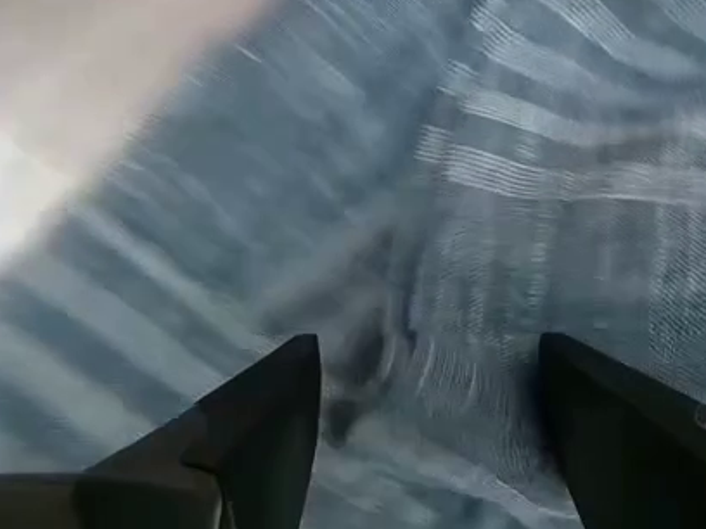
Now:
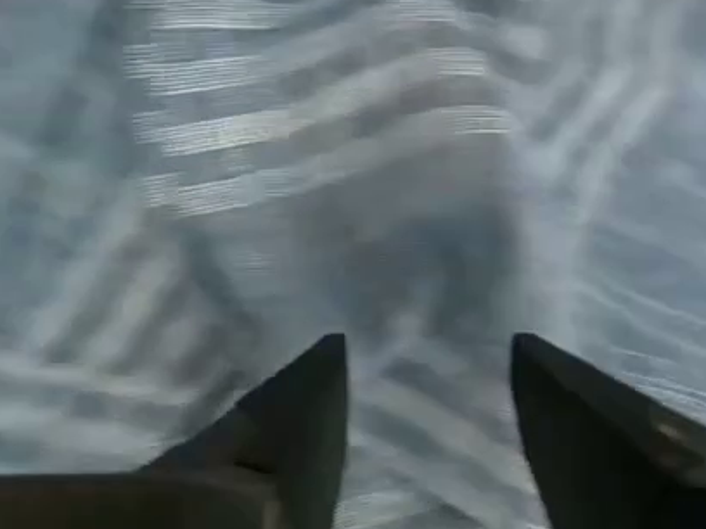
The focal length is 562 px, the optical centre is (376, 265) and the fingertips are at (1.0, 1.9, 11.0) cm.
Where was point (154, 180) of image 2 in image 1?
[431, 132]
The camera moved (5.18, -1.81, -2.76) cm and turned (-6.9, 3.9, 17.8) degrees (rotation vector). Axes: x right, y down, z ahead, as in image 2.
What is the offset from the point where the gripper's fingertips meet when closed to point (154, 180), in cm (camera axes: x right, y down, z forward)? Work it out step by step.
In image 1: (431, 132)
Lens distortion: small
Corrected for the turn = (431, 132) rotated by (6.9, -3.9, -17.8) degrees = (339, 54)
Parallax in x = 339 − 154 = 185 px
Pixels from centre = 339 − 376 = -37 px
Depth = (focal length × move right − pixels from centre × move ahead) / parallax = (562 × 5.18 − (-37) × (-2.76)) / 185 = (2911.16 − 102.12) / 185 = 2809.04 / 185 = 15.2 cm
Right of the camera = (x − centre x) × depth / focal length = (154 − 376) × 15.2 / 562 = -6.0 cm
Down from the camera = (y − centre y) × depth / focal length = (180 − 265) × 15.2 / 562 = -2.3 cm
From the fingertips = (right, down, depth) − fingertips = (-6.0, -2.3, 15.2) − (1.0, 1.9, 11.0) = (-7.0, -4.2, 4.2) cm
If I closed now, would that point be between the fingertips? no
